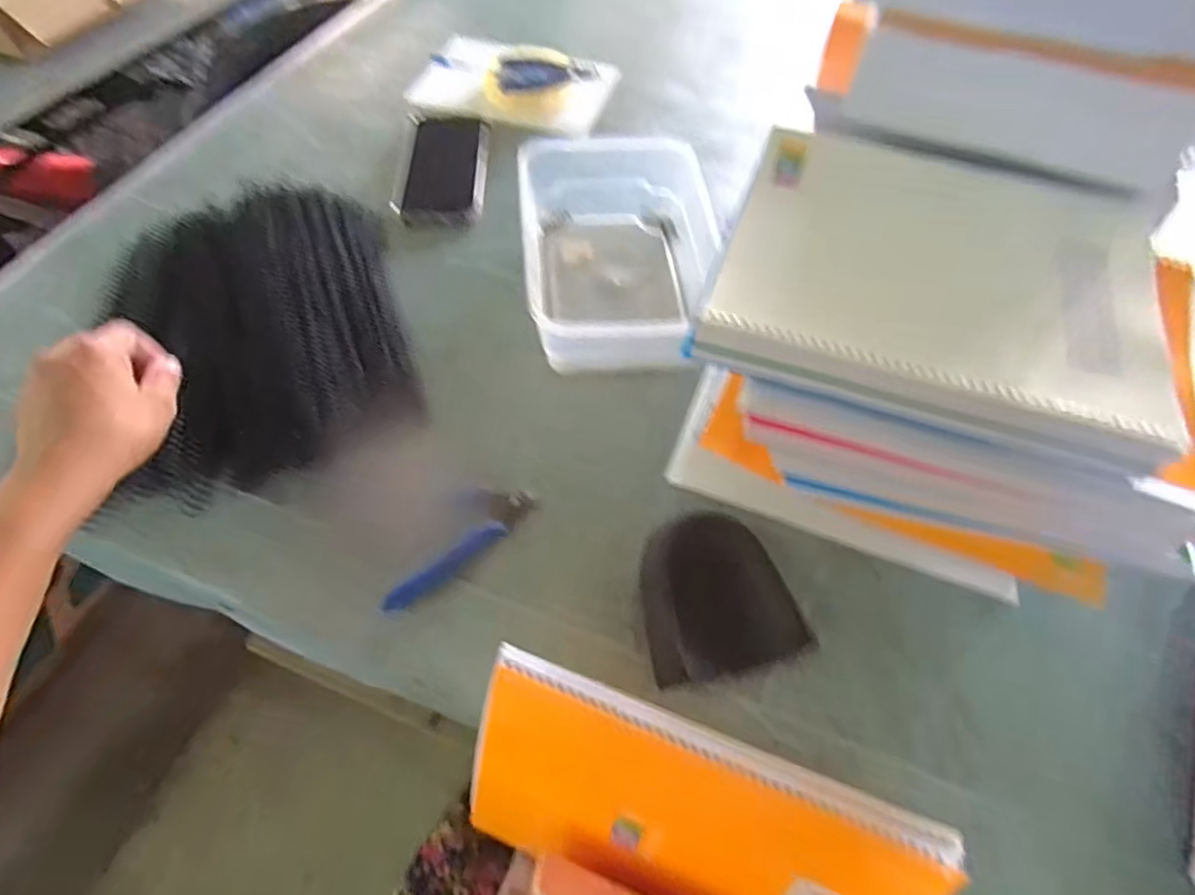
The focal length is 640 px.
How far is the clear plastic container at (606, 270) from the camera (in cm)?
55.0
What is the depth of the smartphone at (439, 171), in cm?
64.3
